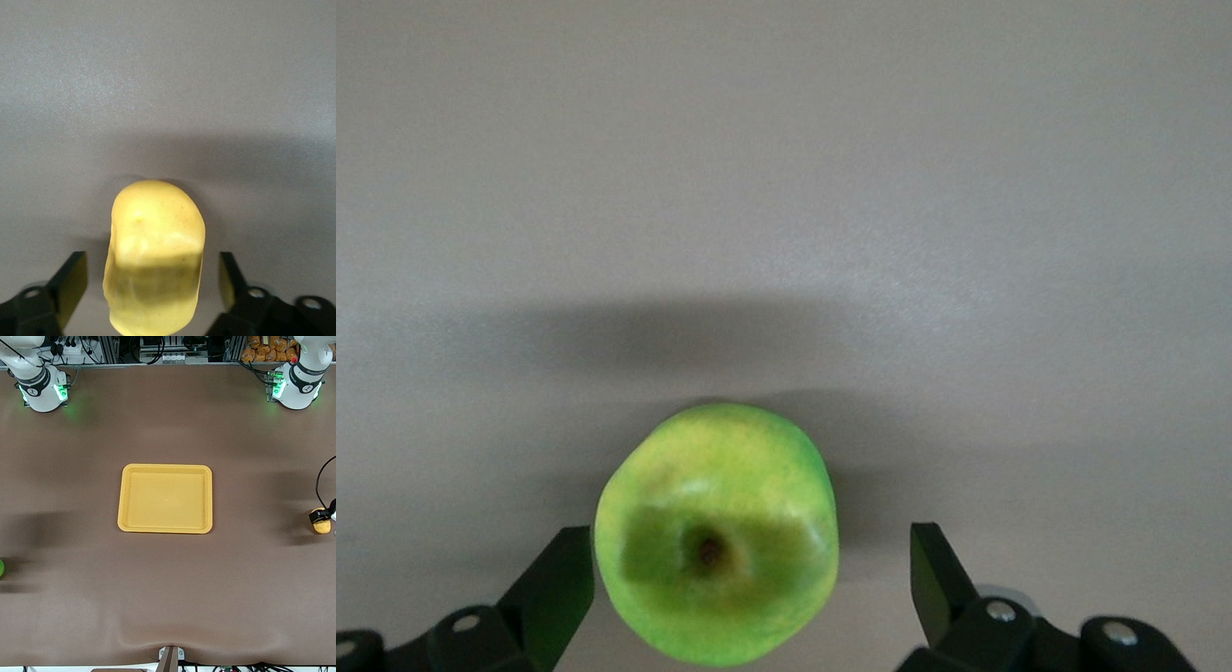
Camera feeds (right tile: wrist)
For this image, determine the depth of the spot at (883, 275). Answer in centimeters. Answer in JSON.
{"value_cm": 22.2}

Which has more distance from the camera: the spot at (459, 102) or the apple at (717, 490)? Answer in JSON.
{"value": "spot at (459, 102)"}

How far is the spot at (841, 448) from the apple at (717, 490)? Answer in centimeters. Answer in JSON.
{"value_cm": 7.7}

I want to know how far the spot at (1030, 262) is from the camera. Answer in centimeters. Answer in JSON.
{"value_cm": 22.2}

Could you work out the distance between the spot at (459, 102) and the spot at (507, 281)? Answer in centimeters. Answer in JSON.
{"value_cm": 7.5}

What's the distance from my viewpoint to the spot at (507, 281)? Answer in centimeters. Answer in JSON.
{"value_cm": 22.1}

Let me know the depth of the spot at (899, 74). Answer in centimeters. Answer in JSON.
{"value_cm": 21.9}

